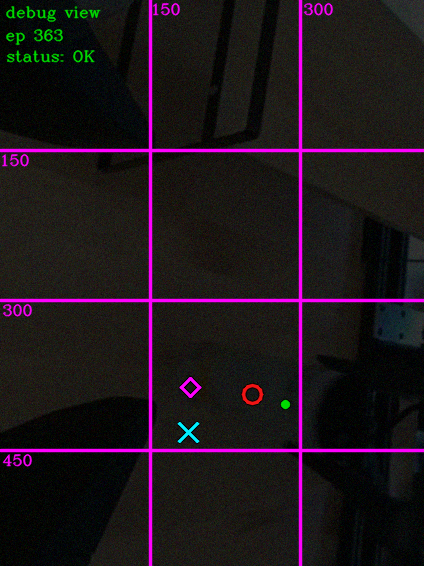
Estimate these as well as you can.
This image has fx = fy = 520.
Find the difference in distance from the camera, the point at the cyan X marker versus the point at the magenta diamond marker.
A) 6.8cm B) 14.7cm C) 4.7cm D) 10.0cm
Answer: A)
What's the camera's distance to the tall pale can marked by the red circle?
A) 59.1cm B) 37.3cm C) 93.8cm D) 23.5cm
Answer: B)
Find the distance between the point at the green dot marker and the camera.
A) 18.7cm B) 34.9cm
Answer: B)
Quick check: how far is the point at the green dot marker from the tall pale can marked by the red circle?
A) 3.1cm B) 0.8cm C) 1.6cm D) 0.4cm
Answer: A)
